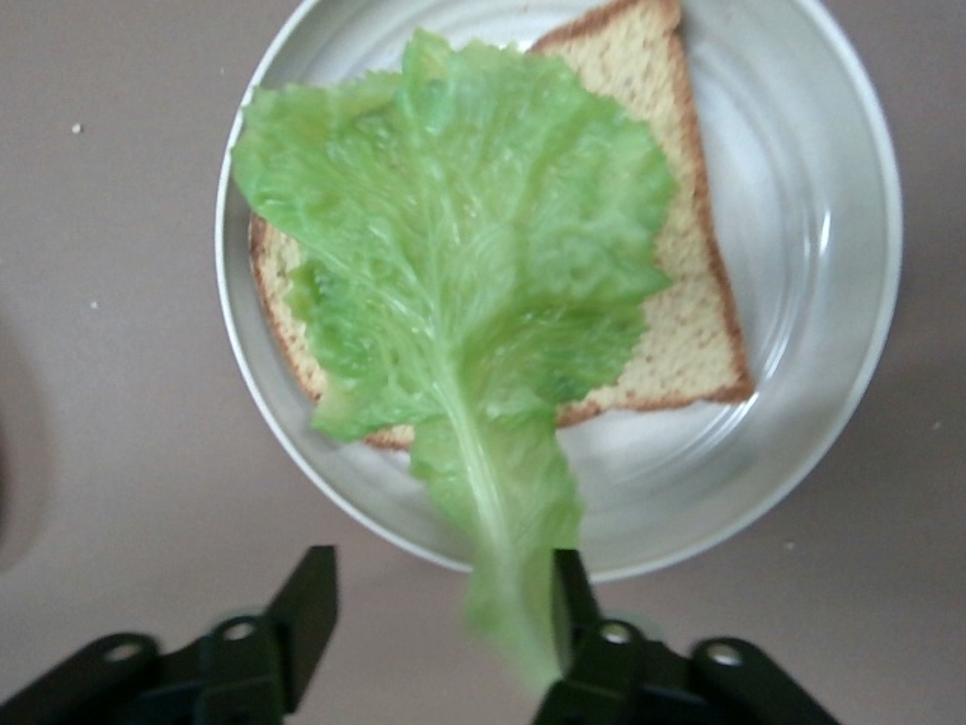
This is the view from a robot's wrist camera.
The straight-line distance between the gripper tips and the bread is 10cm.
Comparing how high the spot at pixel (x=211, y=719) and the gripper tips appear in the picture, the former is lower.
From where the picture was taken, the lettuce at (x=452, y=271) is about 15cm away.
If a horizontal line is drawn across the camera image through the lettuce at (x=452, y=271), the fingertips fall below it.
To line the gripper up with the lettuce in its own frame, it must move 8cm up.
